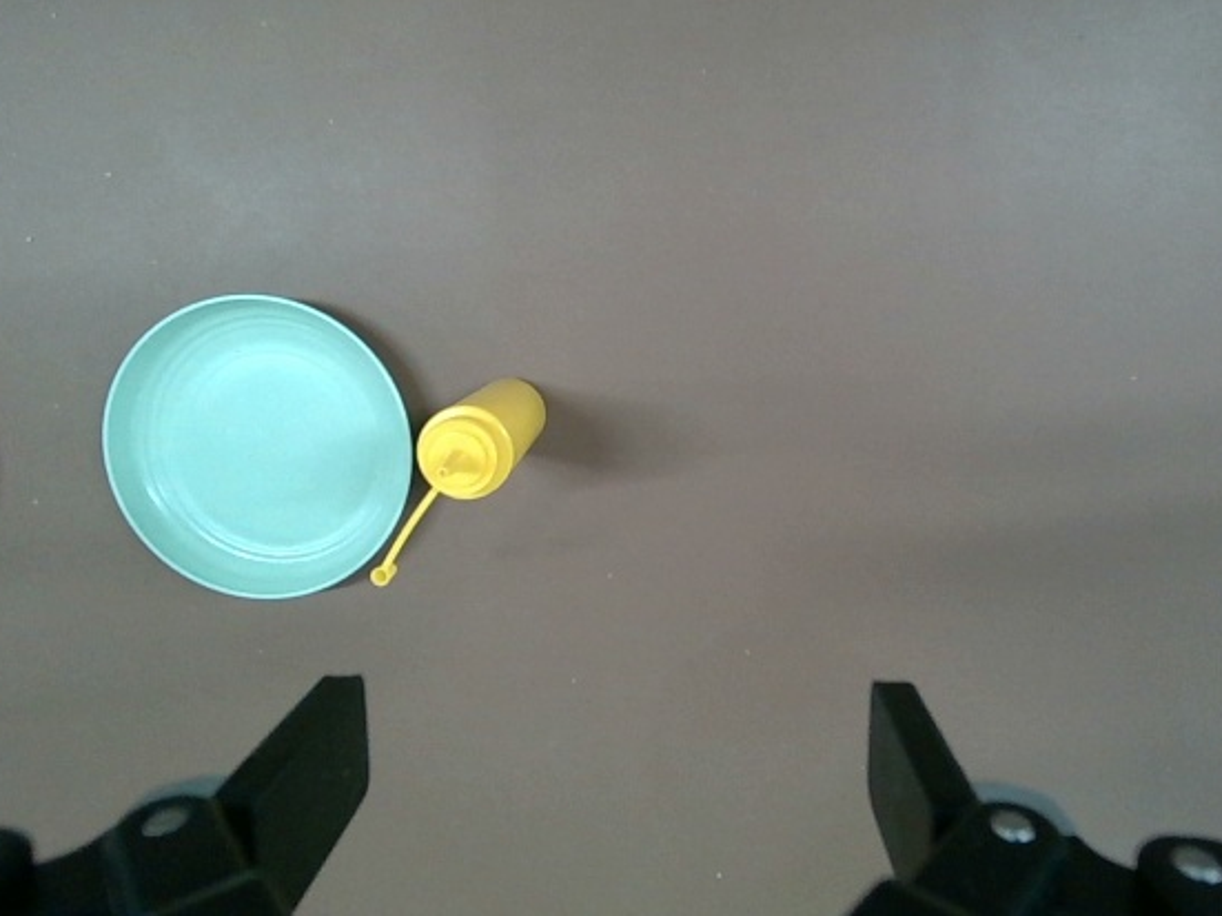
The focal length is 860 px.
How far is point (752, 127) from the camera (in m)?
0.538
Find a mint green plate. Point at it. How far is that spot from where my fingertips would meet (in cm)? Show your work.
Where the fingertips would meet: pixel (625, 699), depth ≈ 16.4 cm
Mint green plate: pixel (256, 418), depth ≈ 56.1 cm
Ahead = object depth − fingertip depth = 56.1 − 16.4 = 39.7 cm
Right of the fingertips ≈ -26.9 cm
Down from the fingertips ≈ -4.0 cm
Total distance = √(ahead² + right² + down²) = √(39.7² + (-26.9)² + (-4.0)²) = 48.1 cm
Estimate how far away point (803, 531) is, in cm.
57.4
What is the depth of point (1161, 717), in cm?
59.1
